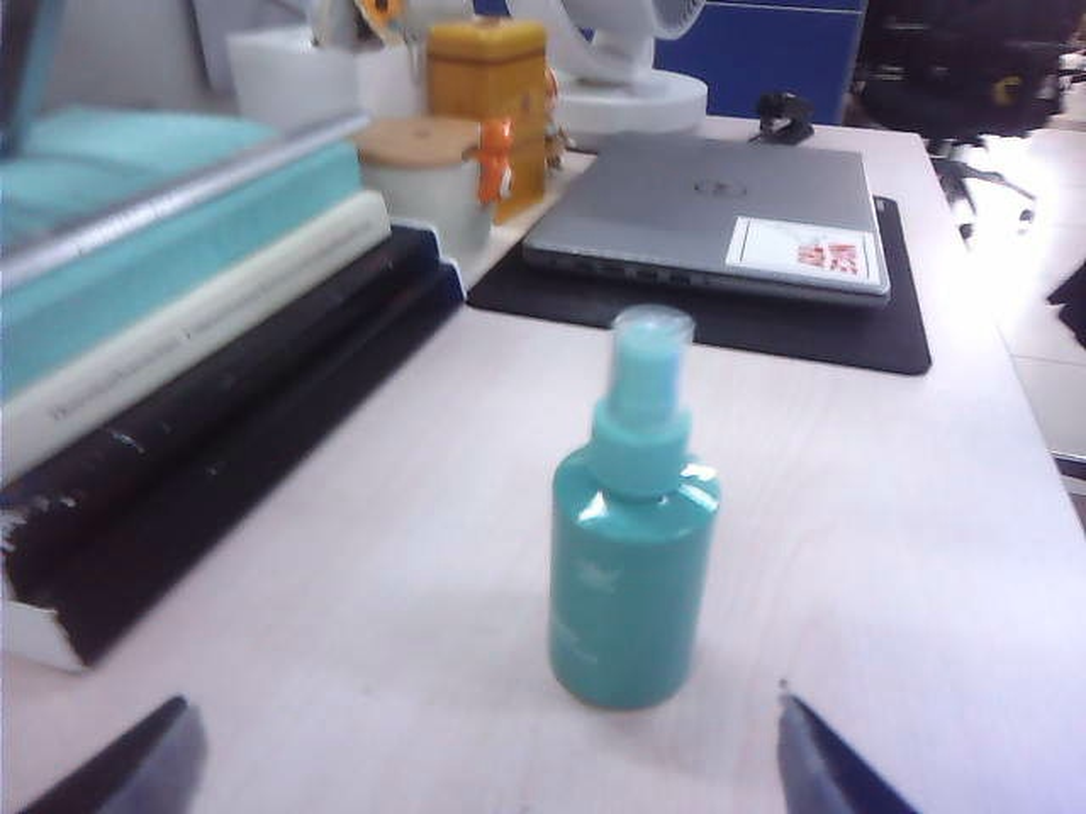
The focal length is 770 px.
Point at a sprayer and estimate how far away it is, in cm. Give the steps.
Pixel: (632, 562)
Endpoints: (553, 506), (718, 510)
Span in pixels = √((718 − 553)² + (510 − 506)²) = 165 px
Physical span ≈ 4.4 cm
Distance from the camera = focal length × physical span / span in pixels = 770 × 4.4 / 165 = 20.5 cm
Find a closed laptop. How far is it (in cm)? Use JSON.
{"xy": [713, 223], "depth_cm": 53.4}
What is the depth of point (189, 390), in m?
0.295
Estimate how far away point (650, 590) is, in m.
0.208
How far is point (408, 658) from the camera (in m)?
0.250
